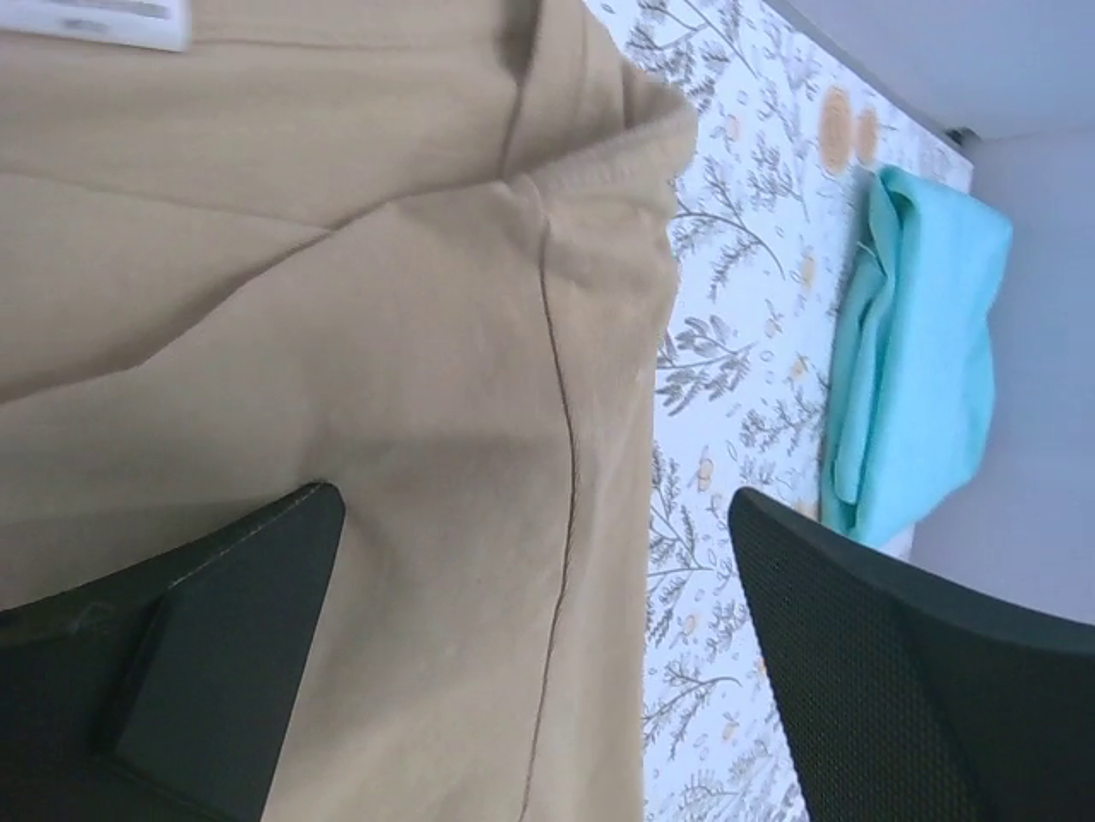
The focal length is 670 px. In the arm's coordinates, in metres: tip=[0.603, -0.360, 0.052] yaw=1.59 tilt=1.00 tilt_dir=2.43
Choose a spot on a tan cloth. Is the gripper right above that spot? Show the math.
Tan cloth: pixel (344, 244)
Going straight down, the gripper lands at: (466, 478)
Offset right in the image ~ -0.027 m
Offset up in the image ~ 0.055 m
Image right, in the arm's axes = (cos(yaw), sin(yaw)) = (cos(1.59), sin(1.59)) = (-0.019, 1.000)
Image up, in the arm's axes = (-sin(yaw), cos(yaw)) = (-1.000, -0.019)
Move = offset right * image right + offset up * image up = -0.027 * (-0.019, 1.000) + 0.055 * (-1.000, -0.019) = (-0.054, -0.028) m
New position = tip + move = (0.603, -0.360) + (-0.054, -0.028) = (0.549, -0.388) m
Length of the move = sqrt((-0.054)**2 + (-0.028)**2) = 0.061 m
Lined up (within 0.02 m)? 0.061 >= 0.02, so no
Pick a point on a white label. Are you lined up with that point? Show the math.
White label: pixel (161, 35)
Going straight down, the gripper lands at: (466, 478)
Offset right in the image ~ -0.057 m
Offset up in the image ~ 0.088 m
Image right, in the arm's axes = (cos(yaw), sin(yaw)) = (cos(1.59), sin(1.59)) = (-0.019, 1.000)
Image up, in the arm's axes = (-sin(yaw), cos(yaw)) = (-1.000, -0.019)
Move = offset right * image right + offset up * image up = -0.057 * (-0.019, 1.000) + 0.088 * (-1.000, -0.019) = (-0.087, -0.059) m
New position = tip + move = (0.603, -0.360) + (-0.087, -0.059) = (0.516, -0.419) m
Length of the move = sqrt((-0.087)**2 + (-0.059)**2) = 0.105 m
Lined up (within 0.02 m)? 0.105 >= 0.02, so no
